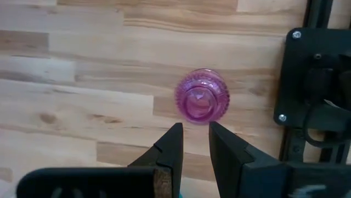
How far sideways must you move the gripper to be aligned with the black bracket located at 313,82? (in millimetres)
I'd say 140 mm to the right.
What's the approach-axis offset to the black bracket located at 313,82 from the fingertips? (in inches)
Estimated 3.8 in.
